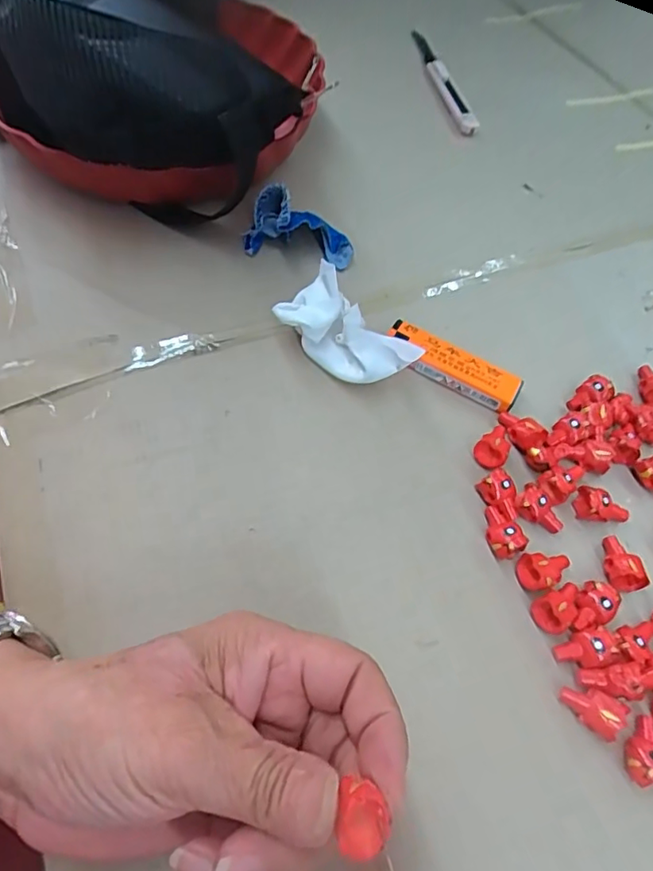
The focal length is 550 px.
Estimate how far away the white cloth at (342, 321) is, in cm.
30.4
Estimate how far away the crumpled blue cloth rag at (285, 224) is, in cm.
35.6
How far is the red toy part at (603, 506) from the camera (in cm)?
27.9
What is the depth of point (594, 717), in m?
0.226
